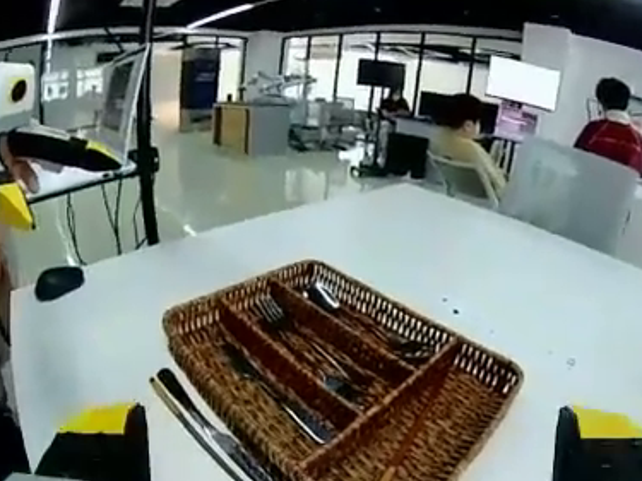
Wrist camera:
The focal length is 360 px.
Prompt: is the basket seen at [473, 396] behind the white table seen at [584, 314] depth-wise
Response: No

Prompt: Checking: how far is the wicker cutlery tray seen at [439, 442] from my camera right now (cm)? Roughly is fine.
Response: 30

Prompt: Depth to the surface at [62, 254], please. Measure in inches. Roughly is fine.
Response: 88

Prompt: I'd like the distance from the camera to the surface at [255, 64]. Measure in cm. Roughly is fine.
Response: 635

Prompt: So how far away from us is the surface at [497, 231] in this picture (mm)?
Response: 870

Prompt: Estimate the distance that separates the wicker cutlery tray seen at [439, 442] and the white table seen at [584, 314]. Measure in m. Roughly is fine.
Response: 0.43

